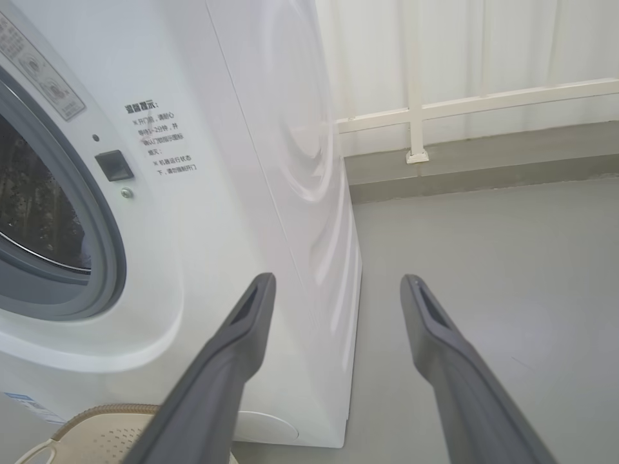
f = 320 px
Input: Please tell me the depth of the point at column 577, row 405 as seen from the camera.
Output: 419 mm.
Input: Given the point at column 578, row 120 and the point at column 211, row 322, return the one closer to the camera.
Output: The point at column 211, row 322.
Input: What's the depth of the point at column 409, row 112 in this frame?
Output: 1055 mm.
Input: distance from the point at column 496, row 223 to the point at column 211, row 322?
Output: 813 mm.
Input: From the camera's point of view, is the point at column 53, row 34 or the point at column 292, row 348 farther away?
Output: The point at column 292, row 348.
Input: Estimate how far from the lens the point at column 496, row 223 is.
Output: 837 mm.
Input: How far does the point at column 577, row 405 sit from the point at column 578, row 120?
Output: 1059 mm.
